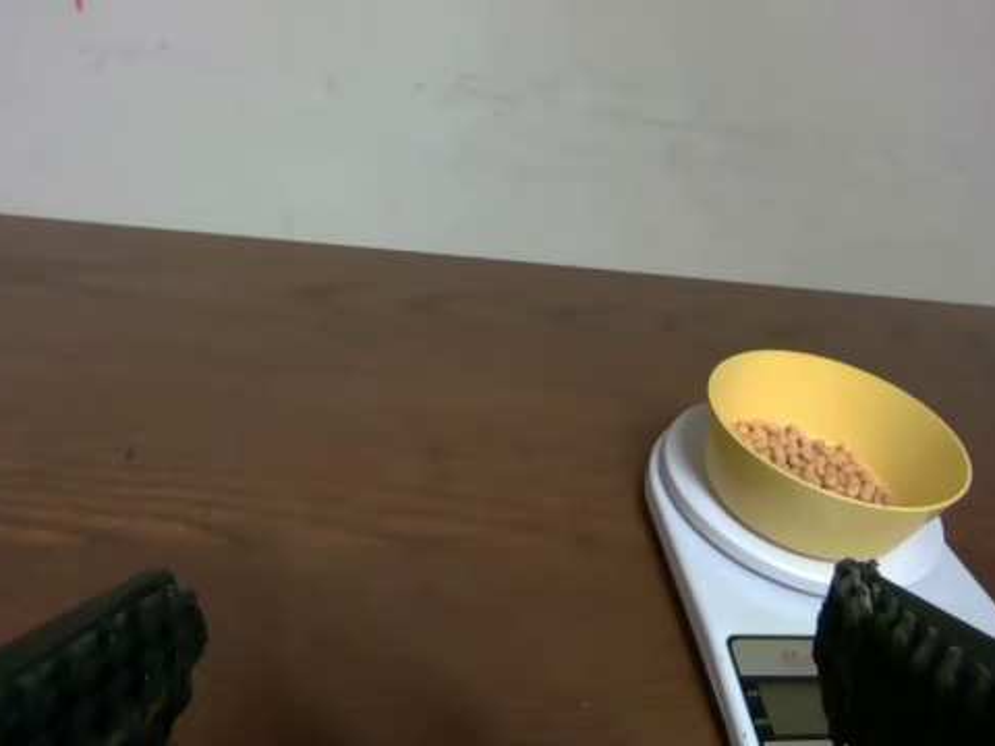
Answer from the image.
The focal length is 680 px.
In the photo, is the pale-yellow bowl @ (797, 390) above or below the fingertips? above
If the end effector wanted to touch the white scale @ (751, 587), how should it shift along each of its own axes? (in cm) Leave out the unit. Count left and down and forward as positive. -10.4, 14.3, 15.4
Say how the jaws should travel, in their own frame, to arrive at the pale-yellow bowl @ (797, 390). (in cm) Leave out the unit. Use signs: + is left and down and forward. -15.2, 9.6, 25.4
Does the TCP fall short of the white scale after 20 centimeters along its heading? nope
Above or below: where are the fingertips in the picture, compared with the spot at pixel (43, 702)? above
